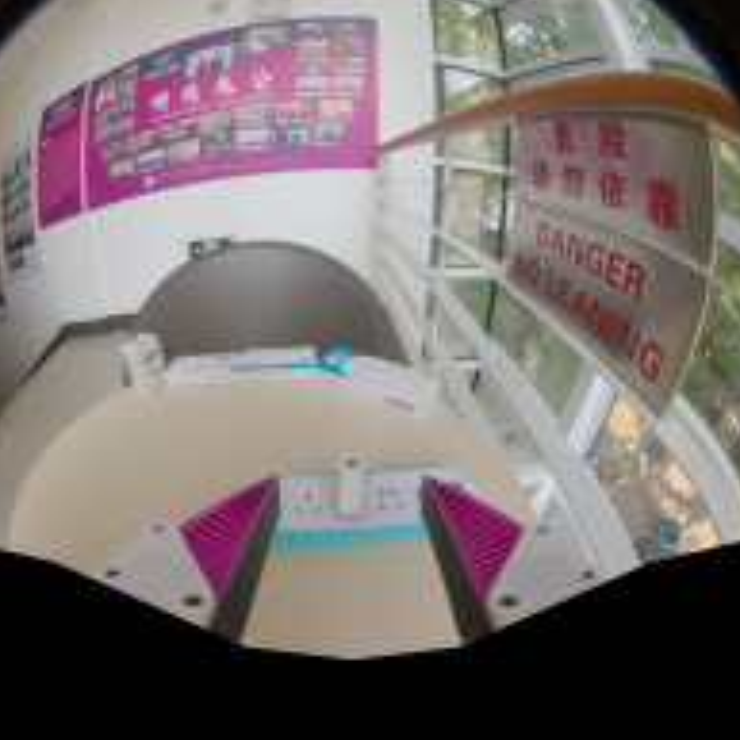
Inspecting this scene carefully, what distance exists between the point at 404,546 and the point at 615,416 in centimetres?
164.3

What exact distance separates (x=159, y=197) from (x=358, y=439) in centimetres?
230.8

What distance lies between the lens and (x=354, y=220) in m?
2.007

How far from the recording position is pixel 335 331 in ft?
3.477

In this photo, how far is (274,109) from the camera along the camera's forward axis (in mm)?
1514

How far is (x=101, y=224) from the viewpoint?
5.609ft

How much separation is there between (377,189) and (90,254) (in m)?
2.262

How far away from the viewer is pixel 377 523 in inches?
9.86

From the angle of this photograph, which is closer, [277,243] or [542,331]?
[277,243]

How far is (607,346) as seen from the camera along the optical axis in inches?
13.04

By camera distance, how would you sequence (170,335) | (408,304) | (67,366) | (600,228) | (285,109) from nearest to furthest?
(600,228) < (170,335) < (408,304) < (285,109) < (67,366)

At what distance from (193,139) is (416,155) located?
4.768 ft

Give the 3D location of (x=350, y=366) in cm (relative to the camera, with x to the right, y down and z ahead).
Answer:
(-2.5, -0.5, 45.0)

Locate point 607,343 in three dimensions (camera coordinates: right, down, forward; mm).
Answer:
(290, -29, 331)

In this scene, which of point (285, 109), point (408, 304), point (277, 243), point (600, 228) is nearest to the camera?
point (600, 228)

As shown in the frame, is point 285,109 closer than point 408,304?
No

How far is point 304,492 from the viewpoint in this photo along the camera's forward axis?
0.272 meters

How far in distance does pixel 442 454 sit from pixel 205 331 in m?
0.907

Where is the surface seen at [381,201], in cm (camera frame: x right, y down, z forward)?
(7.8, -99.4, 180.9)

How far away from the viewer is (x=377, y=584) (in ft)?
0.745

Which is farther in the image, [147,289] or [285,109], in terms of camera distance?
[147,289]

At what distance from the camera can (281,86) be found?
1424 mm

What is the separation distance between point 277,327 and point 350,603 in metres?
0.968
